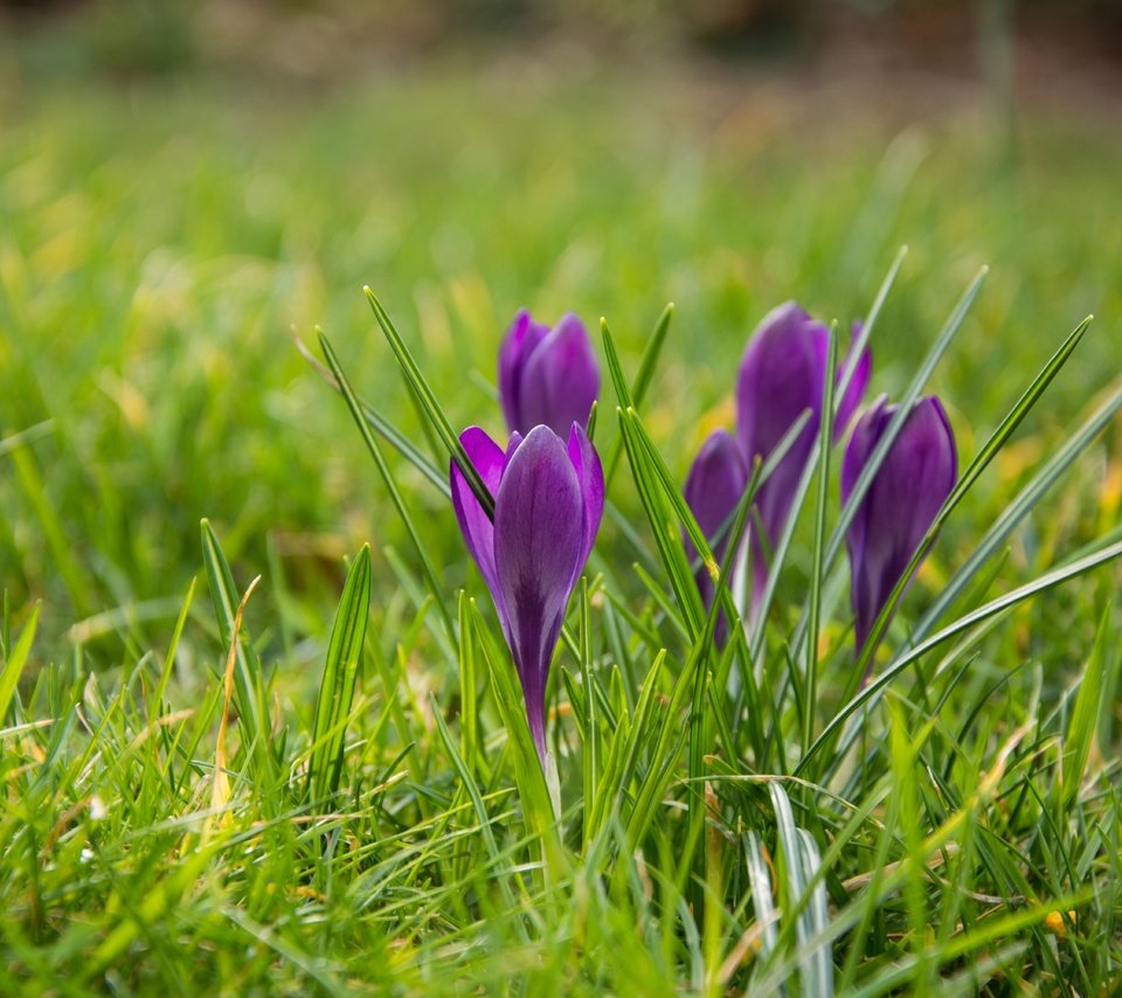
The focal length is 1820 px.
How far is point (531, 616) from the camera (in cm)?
36.2
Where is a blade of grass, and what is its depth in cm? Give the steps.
Location: (340, 680)
Edge pixels: (317, 799), (364, 545)
Apparent size = √((364 - 317)² + (799 - 545)²) = 258 px
Real size ≈ 5.5 cm
Depth = focal length · real size / apparent size = 1820 · 5.5 / 258 = 38.8 cm
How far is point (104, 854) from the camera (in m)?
0.351
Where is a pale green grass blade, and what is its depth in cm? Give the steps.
Location: (389, 485)
Edge pixels: (321, 333), (452, 639)
Apparent size = √((452 - 321)² + (639 - 333)²) = 333 px
Real size ≈ 7.0 cm
Depth = focal length · real size / apparent size = 1820 · 7.0 / 333 = 38.3 cm
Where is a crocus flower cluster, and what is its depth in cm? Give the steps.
Location: (713, 487)
Edge pixels: (454, 505), (951, 442)
Apparent size = √((951 - 454)² + (505 - 442)²) = 501 px
Real size ≈ 11.0 cm
Depth = focal length · real size / apparent size = 1820 · 11.0 / 501 = 40.0 cm
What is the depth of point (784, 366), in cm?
41.7
